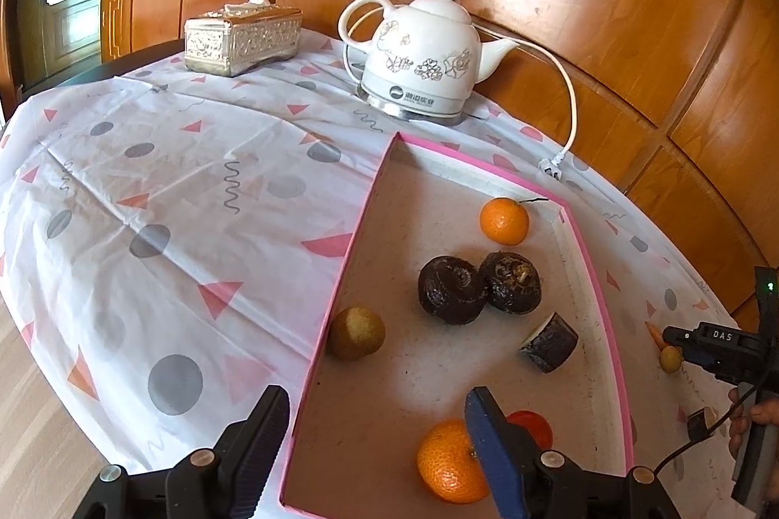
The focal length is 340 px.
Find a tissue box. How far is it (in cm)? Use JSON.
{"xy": [237, 37], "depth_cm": 32.7}
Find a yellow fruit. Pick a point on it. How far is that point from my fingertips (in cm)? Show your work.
Where the fingertips would meet: at (375, 389), depth ≈ 13.1 cm
Yellow fruit: at (355, 335), depth ≈ 15.1 cm
Ahead = object depth - fingertip depth = 15.1 - 13.1 = 2.0 cm
Right of the fingertips ≈ -0.9 cm
Down from the fingertips ≈ -2.0 cm
Total distance = sqrt(ahead^2 + right^2 + down^2) = sqrt(2.0^2 + (-0.9)^2 + (-2.0)^2) = 3.0 cm
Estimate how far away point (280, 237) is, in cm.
20.9
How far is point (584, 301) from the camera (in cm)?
23.1
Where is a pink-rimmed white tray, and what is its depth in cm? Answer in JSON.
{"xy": [365, 416], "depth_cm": 15.2}
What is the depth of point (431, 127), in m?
0.361
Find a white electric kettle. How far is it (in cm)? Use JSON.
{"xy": [428, 57], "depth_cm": 30.8}
